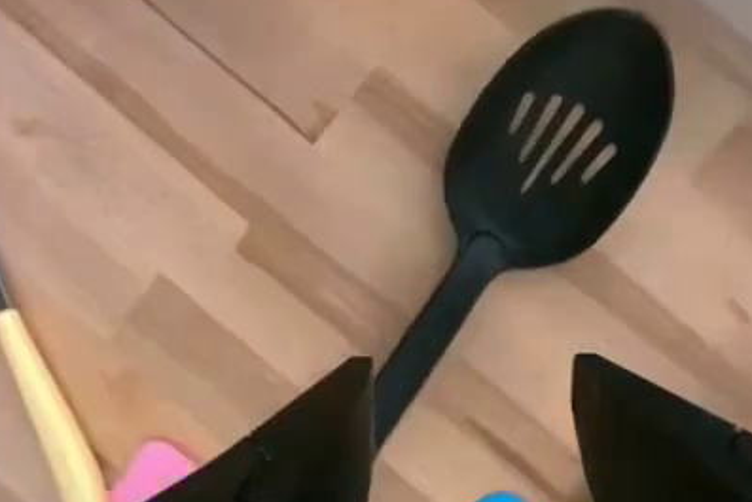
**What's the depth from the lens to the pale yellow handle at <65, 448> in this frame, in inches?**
10.7 inches.

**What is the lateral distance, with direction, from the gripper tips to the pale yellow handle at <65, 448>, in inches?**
Left 6.7 inches.

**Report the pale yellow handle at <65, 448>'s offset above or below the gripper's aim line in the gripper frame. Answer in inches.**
Down 4.3 inches.

